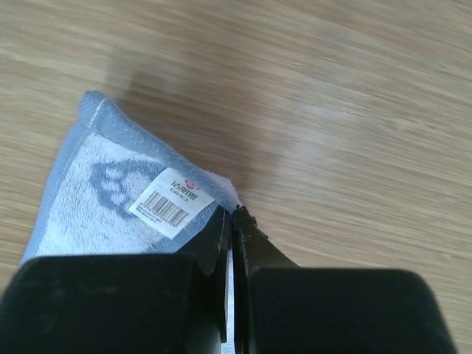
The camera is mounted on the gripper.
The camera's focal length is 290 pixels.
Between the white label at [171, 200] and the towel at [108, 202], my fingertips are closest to the white label.
